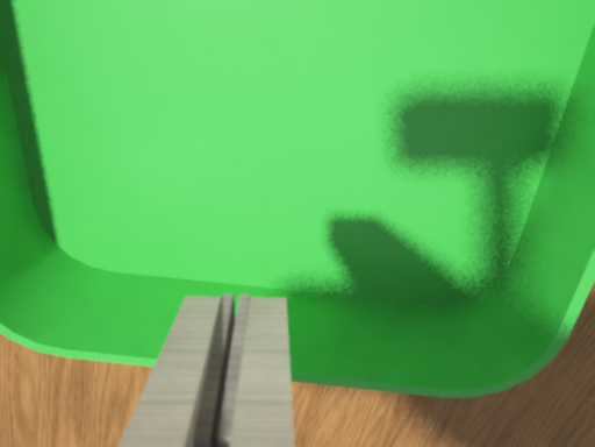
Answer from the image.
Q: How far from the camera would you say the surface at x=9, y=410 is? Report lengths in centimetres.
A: Roughly 31.9 cm from the viewpoint.
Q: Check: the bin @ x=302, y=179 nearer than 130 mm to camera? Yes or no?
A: no
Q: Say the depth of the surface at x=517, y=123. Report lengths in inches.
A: Close to 8.1 in.
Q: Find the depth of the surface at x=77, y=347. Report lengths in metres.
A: Roughly 0.212 m.
